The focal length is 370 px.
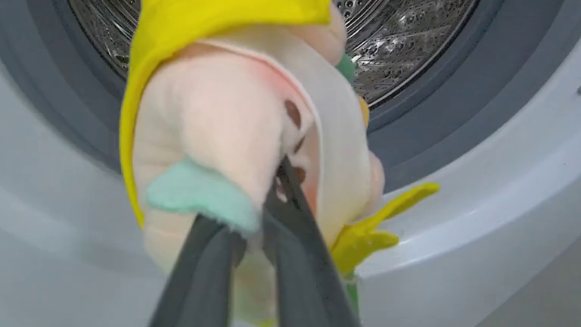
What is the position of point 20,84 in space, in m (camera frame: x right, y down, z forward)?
(-0.151, -0.044, 0.191)

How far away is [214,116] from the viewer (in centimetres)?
8.8

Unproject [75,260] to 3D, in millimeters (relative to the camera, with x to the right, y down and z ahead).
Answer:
(-164, 75, 274)

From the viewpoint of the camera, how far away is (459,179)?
1.008 feet

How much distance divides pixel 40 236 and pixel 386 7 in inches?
21.36

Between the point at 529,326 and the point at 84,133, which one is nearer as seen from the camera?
the point at 84,133

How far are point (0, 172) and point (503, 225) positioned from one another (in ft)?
1.257

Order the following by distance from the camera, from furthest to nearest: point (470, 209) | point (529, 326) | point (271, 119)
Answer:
point (529, 326), point (470, 209), point (271, 119)

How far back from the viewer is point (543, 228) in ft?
1.102

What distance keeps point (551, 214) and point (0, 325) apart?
1.624 feet

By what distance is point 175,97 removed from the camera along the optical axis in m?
0.095

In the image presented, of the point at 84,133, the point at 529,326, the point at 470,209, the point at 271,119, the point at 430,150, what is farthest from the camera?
the point at 529,326

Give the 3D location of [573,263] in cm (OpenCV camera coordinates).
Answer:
(59.7, 21.1, 82.2)

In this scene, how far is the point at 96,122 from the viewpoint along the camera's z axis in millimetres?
216

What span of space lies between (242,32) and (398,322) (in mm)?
415

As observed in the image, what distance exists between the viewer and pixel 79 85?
0.203 metres

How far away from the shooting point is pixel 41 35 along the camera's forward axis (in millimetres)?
176

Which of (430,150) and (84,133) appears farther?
(430,150)

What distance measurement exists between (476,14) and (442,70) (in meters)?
0.048

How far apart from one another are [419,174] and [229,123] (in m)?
0.236

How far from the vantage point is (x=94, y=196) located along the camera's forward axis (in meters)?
0.259

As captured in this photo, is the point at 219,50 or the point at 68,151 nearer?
the point at 219,50

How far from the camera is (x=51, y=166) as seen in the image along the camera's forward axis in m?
0.235
